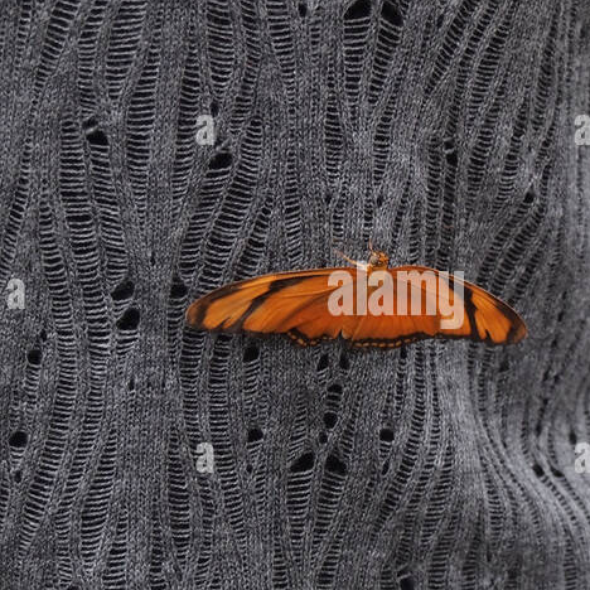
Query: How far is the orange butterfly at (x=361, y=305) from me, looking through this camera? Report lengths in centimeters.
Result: Roughly 50.9 cm.
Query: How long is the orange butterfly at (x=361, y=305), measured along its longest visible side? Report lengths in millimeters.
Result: Roughly 76 mm.
